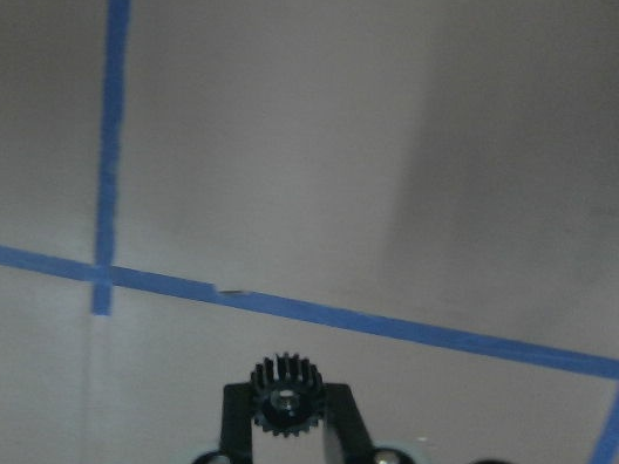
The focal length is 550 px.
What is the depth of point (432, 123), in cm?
22.6
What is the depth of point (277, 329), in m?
0.261
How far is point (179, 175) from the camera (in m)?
0.247
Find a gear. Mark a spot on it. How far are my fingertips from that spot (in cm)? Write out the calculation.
Where the fingertips would meet: at (286, 418), depth ≈ 16.0 cm
Gear: at (286, 383), depth ≈ 14.9 cm
Forward = object depth - fingertip depth = 14.9 - 16.0 = -1.1 cm
Right of the fingertips ≈ -0.1 cm
Down from the fingertips ≈ -1.4 cm
Distance = sqrt(forward^2 + right^2 + down^2) = sqrt((-1.1)^2 + (-0.1)^2 + (-1.4)^2) = 1.8 cm
